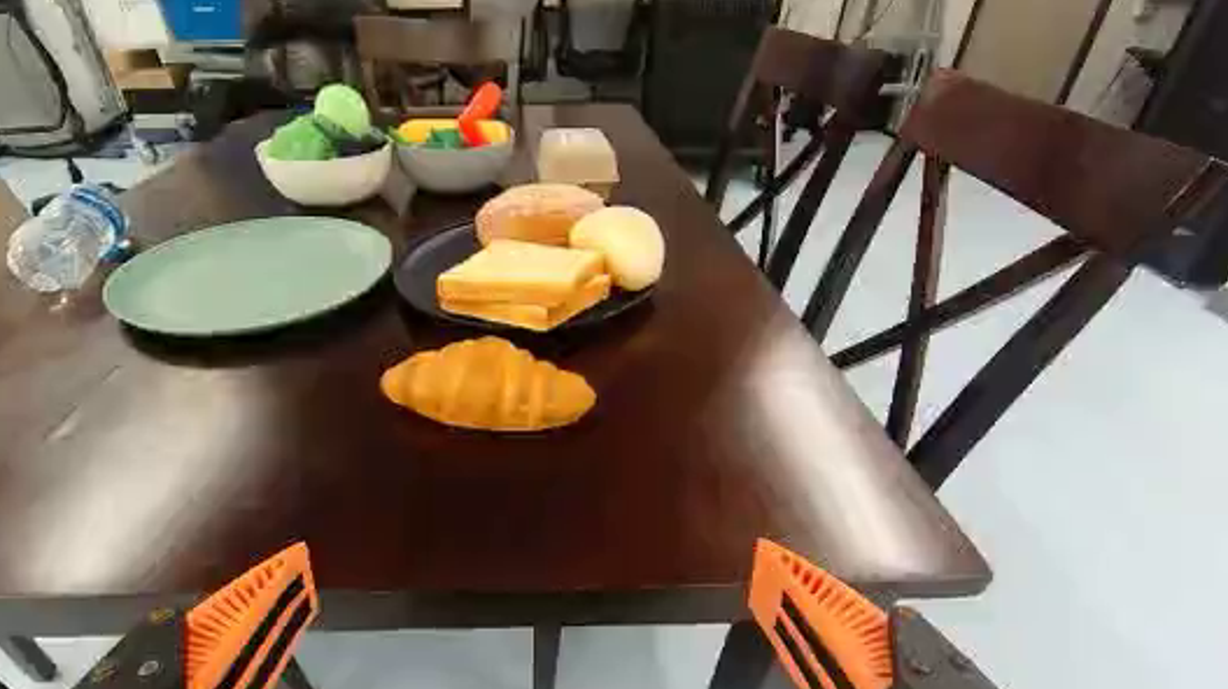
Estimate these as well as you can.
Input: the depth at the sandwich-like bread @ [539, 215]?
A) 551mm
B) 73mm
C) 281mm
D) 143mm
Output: A
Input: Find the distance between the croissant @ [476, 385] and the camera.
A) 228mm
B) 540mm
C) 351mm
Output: C
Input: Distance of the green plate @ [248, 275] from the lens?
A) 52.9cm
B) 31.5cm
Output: A
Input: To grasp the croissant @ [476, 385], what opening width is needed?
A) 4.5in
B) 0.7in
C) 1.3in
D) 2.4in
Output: D
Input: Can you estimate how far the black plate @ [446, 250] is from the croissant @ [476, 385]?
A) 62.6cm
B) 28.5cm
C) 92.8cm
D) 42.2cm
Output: B
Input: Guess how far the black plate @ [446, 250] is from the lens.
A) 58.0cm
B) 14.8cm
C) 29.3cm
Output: A
